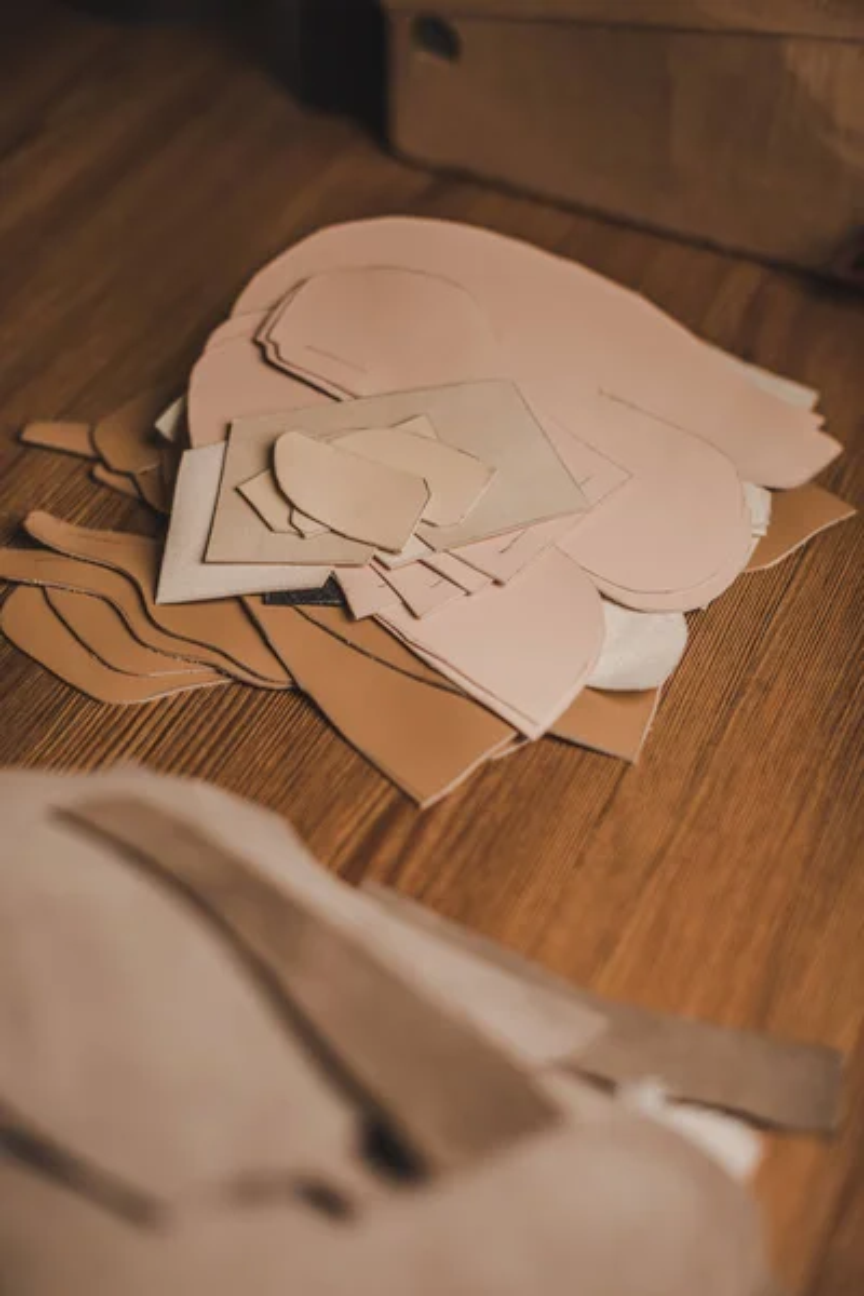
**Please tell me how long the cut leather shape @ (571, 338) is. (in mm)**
My estimate is 275 mm.

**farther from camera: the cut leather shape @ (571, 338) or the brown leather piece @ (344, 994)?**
I think the cut leather shape.

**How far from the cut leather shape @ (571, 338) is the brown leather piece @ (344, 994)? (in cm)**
The distance is about 40.7 cm.

